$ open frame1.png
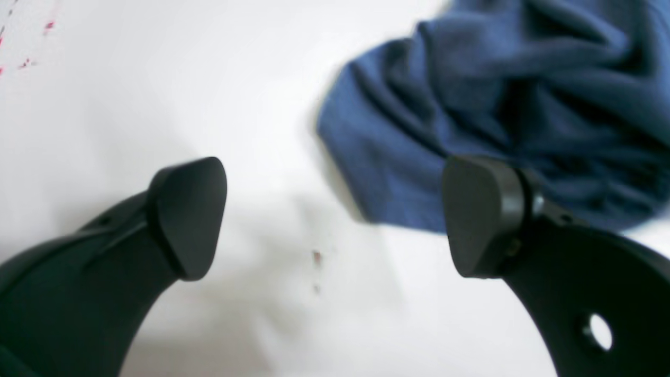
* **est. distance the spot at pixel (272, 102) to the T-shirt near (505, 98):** 0.161 metres
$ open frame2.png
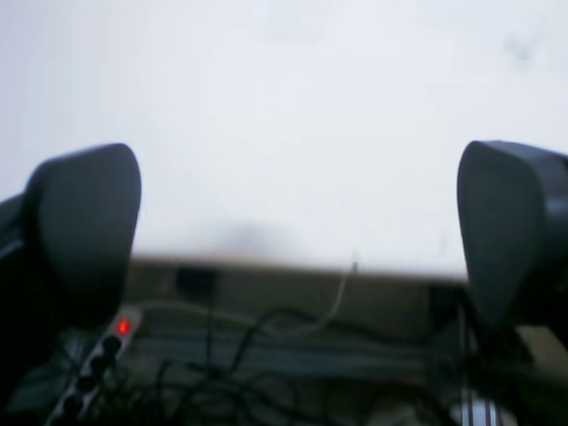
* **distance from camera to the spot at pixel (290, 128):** 0.213 metres
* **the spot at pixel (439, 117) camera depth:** 0.205 metres
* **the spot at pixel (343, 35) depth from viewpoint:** 0.219 metres
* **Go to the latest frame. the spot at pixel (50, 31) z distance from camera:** 0.245 metres
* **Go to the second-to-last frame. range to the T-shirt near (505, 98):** 0.194 metres
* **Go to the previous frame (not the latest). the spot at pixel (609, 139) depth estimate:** 0.174 metres
